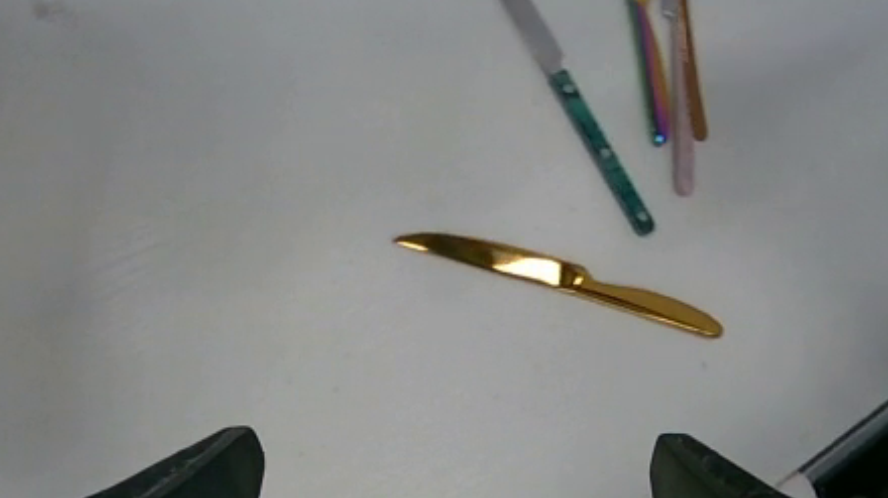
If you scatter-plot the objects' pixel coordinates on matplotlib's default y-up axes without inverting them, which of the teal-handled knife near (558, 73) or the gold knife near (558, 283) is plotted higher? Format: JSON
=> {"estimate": "the gold knife"}
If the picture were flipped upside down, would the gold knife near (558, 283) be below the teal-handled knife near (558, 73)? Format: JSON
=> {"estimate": "no"}
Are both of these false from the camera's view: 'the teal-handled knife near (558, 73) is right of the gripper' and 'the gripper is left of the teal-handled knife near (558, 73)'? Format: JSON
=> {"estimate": "no"}
